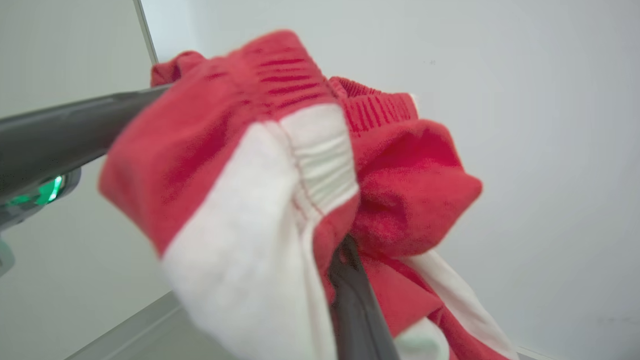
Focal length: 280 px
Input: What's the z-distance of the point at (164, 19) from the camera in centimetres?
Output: Maybe 77.9 centimetres.
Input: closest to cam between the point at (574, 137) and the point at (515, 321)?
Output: The point at (574, 137), I think.
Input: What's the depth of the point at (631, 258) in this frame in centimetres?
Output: The point at (631, 258) sits about 35.4 centimetres away.
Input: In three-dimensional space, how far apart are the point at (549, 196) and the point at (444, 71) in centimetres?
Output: roughly 25.1 centimetres
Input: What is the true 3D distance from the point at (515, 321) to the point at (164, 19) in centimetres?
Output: approx 110.6 centimetres
